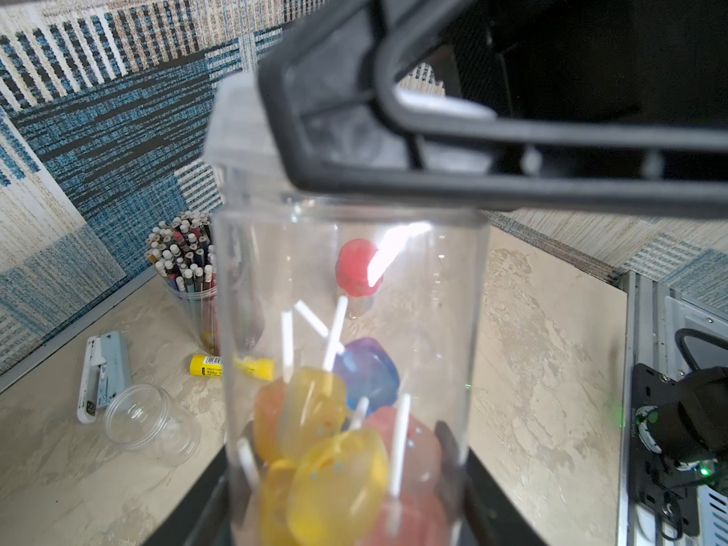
If you measured straight from the surface at 588,431 to the stapler located at 104,373 with a ruler, what would you get (centimetres)?

about 63.5 cm

How far are the glue stick located at 205,366 and the surface at 462,462 from each other (centimetres)?

about 39.8 cm

dist the surface at 230,58 to the surface at 27,350 (centimetres)?

about 49.8 cm

Of the surface at 462,462 and the stapler located at 104,373, which sits deeper in the scene?

the stapler located at 104,373

Which sits in front relative to the camera, the surface at 59,285 or the surface at 230,58?

the surface at 59,285

